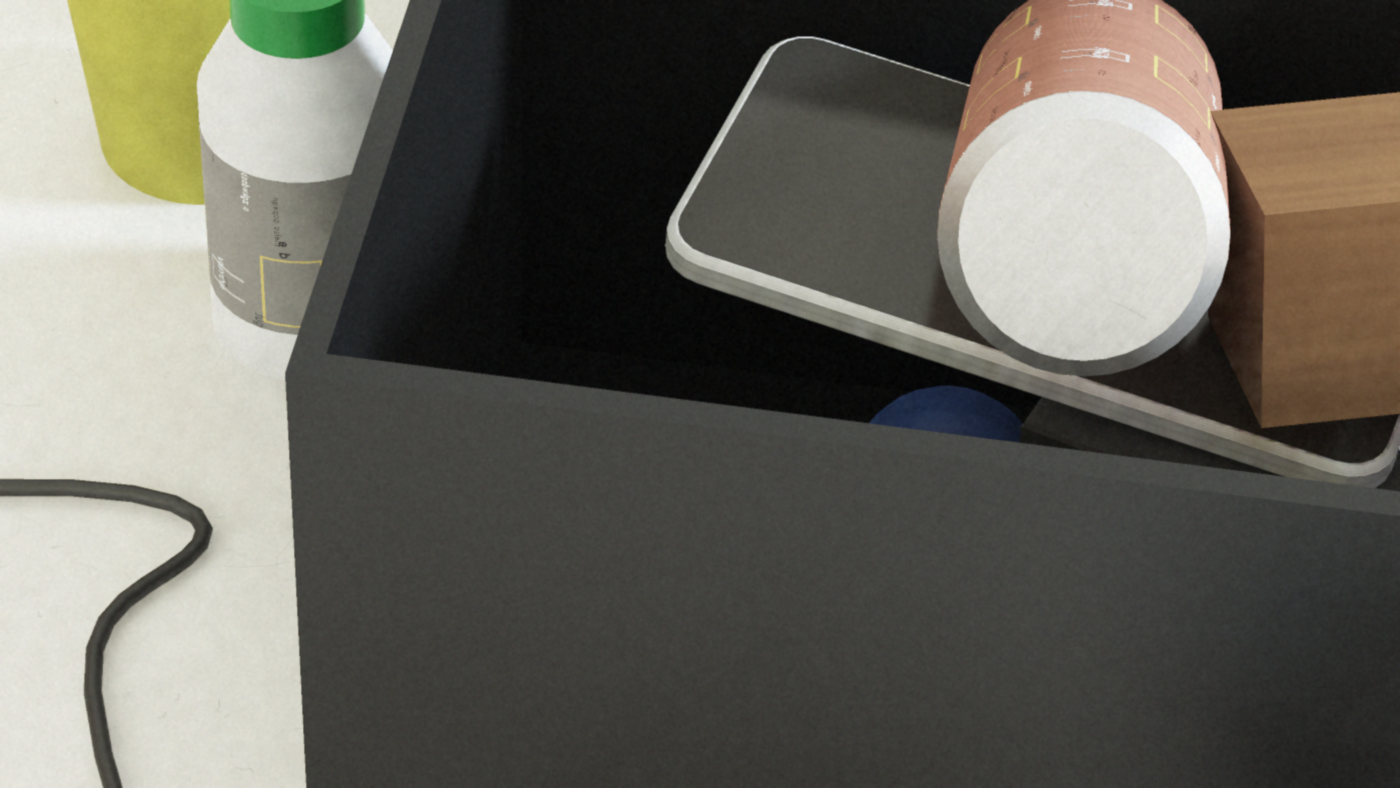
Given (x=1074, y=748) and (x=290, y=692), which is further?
(x=290, y=692)

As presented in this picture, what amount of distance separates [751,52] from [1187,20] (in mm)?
96

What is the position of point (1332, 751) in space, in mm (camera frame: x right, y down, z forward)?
(114, 65, 766)

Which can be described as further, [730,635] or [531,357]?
[531,357]

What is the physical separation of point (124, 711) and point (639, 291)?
15.8 centimetres

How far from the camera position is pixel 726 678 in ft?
2.553

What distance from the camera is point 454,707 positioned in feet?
2.608

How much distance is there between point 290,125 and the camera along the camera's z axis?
0.938 metres

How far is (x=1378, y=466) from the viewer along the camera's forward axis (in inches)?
32.29

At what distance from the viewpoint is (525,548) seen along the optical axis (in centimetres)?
76.3

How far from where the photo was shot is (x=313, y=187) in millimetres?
948

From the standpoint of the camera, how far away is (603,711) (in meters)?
0.789

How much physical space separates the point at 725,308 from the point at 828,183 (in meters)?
0.122

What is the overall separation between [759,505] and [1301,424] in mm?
133

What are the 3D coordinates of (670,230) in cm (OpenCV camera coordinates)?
(-0.6, -3.3, 85.0)

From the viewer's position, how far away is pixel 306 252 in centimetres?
96.1

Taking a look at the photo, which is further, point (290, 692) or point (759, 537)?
point (290, 692)

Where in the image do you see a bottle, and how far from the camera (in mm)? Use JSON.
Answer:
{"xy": [280, 160], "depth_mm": 943}
